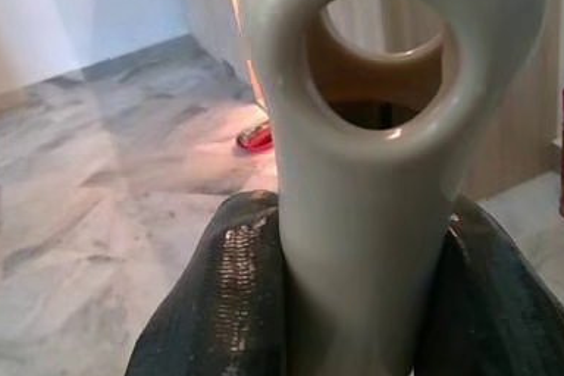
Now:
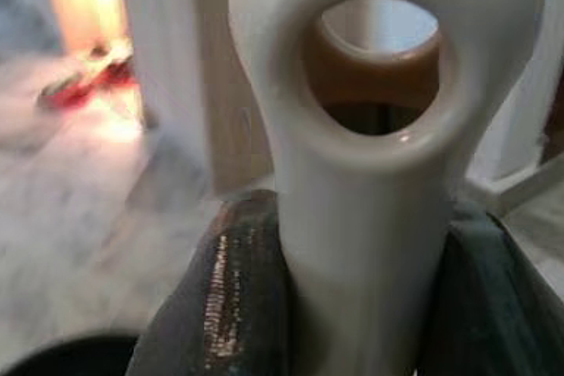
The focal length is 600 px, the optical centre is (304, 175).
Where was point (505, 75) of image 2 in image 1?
on the gripper
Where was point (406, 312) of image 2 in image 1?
on the gripper
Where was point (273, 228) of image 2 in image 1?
on the gripper
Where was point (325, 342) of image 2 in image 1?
on the gripper
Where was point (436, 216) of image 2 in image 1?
on the gripper
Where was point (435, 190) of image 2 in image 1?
on the gripper
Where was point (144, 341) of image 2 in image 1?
on the gripper
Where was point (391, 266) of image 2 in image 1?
on the gripper
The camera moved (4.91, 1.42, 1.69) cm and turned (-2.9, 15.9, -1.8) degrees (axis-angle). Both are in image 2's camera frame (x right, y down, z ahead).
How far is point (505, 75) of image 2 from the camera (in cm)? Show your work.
In image 1: it moves with the camera, so can't triangulate
Depth ~ 6.3 cm
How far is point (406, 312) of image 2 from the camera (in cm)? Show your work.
In image 1: it moves with the camera, so can't triangulate
Depth ~ 7.8 cm
